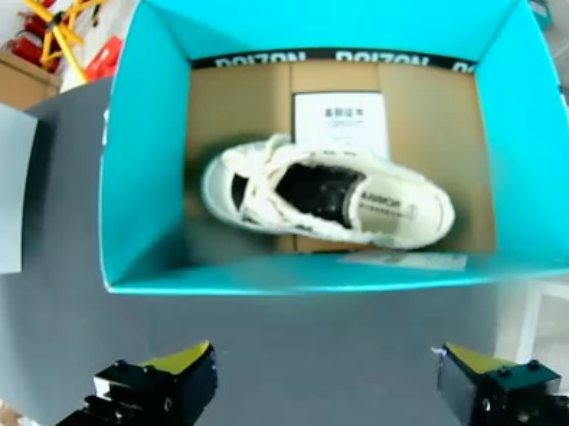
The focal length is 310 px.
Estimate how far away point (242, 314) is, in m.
0.348
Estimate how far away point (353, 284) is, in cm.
19.7
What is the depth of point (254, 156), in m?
0.266
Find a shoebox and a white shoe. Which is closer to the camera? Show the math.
Shoebox: at (209, 81), depth ≈ 33.5 cm
White shoe: at (274, 186), depth ≈ 26.7 cm
Comparison: 26.7 < 33.5
Answer: white shoe
